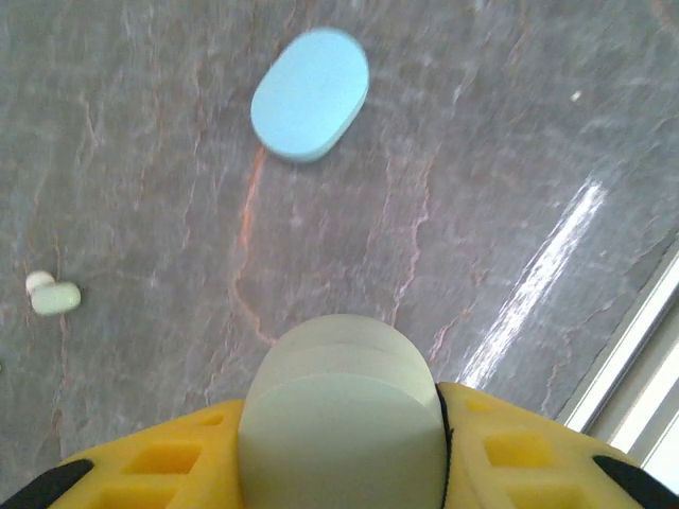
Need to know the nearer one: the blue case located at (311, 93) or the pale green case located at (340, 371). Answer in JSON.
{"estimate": "pale green case"}

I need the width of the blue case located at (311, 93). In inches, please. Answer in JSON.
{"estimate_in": 1.7}

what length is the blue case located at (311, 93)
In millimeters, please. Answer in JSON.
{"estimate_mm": 60}

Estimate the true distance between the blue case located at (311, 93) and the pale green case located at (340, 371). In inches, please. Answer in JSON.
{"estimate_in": 5.6}

